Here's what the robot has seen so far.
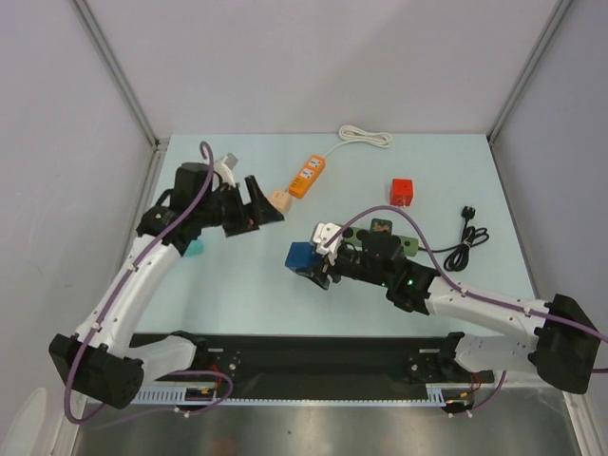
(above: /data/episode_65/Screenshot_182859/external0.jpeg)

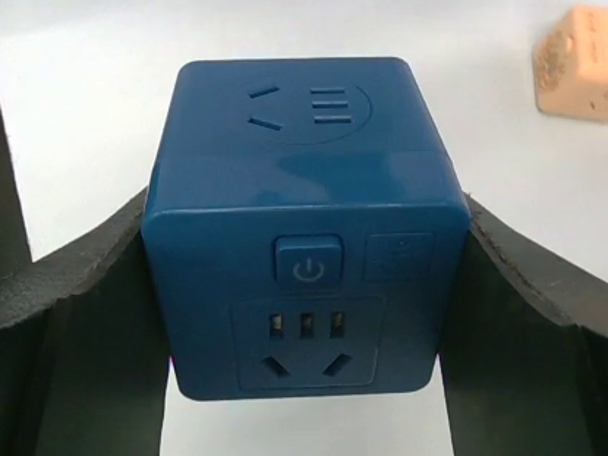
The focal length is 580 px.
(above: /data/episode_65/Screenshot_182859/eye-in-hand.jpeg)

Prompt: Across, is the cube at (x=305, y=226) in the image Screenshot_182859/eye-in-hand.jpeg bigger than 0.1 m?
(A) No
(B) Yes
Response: A

